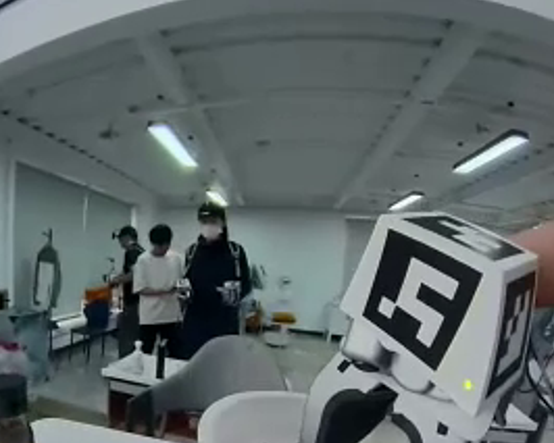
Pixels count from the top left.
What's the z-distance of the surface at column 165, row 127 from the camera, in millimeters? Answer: approx. 3155 millimeters
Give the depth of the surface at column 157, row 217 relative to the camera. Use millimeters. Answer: approx. 6949 millimeters
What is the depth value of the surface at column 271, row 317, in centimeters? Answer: approx. 698.0 centimeters
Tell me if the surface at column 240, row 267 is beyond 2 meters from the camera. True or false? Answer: true
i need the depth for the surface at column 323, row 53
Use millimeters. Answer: approx. 2767 millimeters
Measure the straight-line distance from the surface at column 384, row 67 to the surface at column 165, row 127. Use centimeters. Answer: approx. 204.2 centimeters
